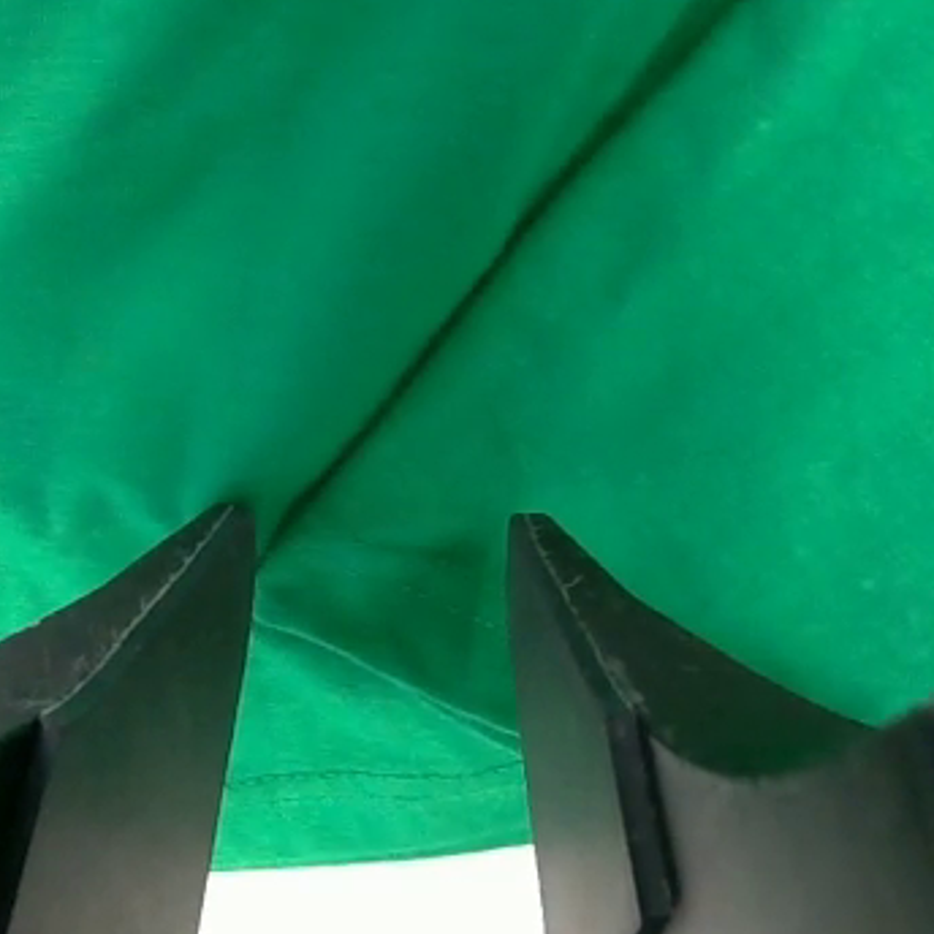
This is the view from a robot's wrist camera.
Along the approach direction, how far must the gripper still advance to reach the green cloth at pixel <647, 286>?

21 millimetres ahead.

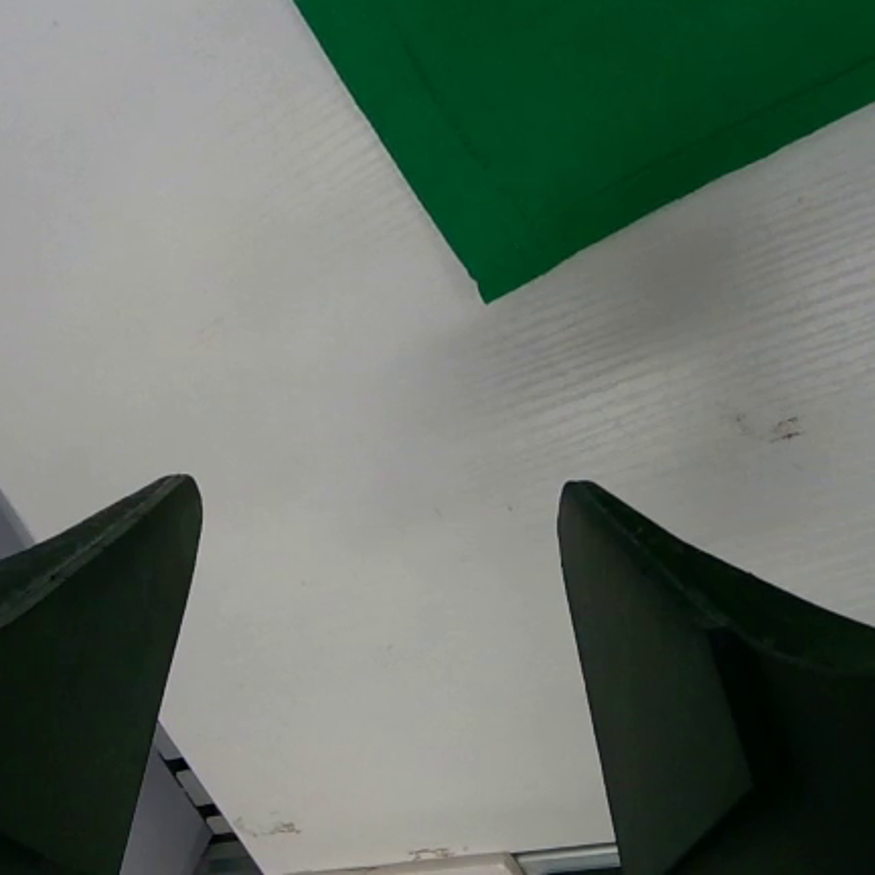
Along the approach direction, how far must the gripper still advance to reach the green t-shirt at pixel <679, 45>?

103 millimetres ahead.

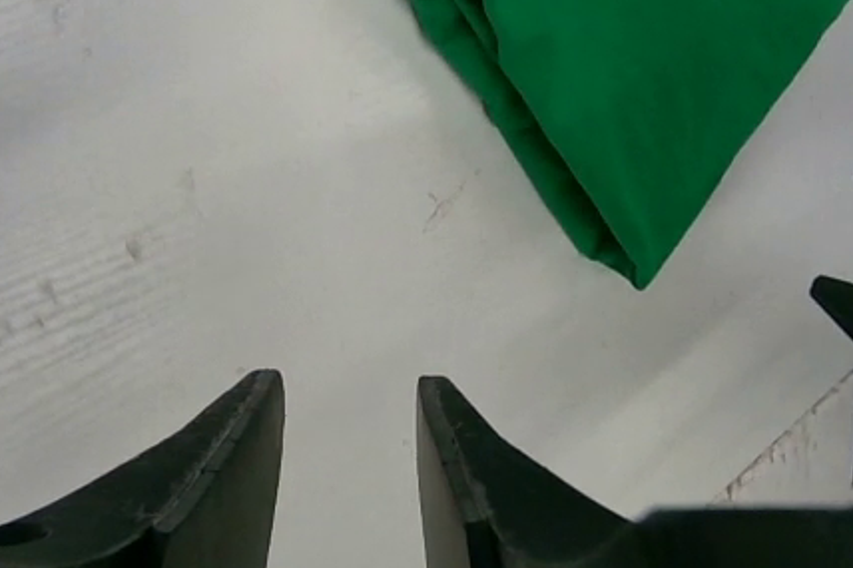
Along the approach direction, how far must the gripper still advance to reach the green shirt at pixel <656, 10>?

224 millimetres ahead.

